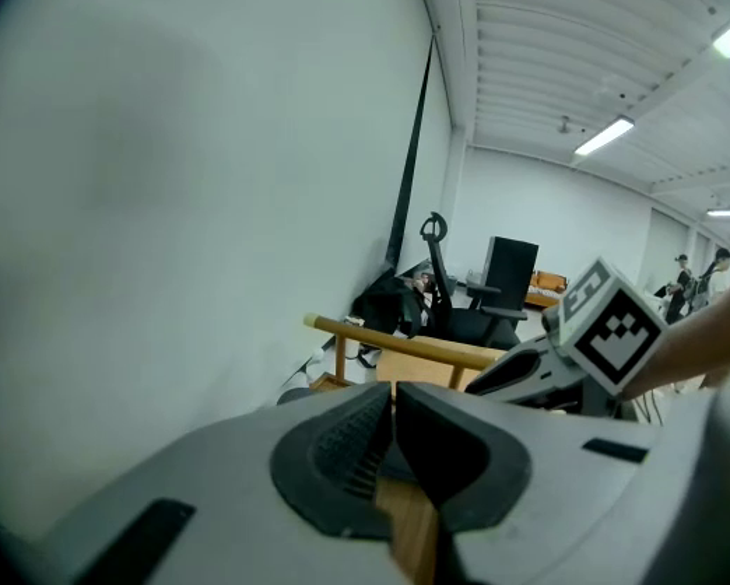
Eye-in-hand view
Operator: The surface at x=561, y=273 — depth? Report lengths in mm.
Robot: 2899
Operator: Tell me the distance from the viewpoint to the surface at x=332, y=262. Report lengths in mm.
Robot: 758
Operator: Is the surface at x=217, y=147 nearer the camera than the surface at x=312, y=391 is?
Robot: yes
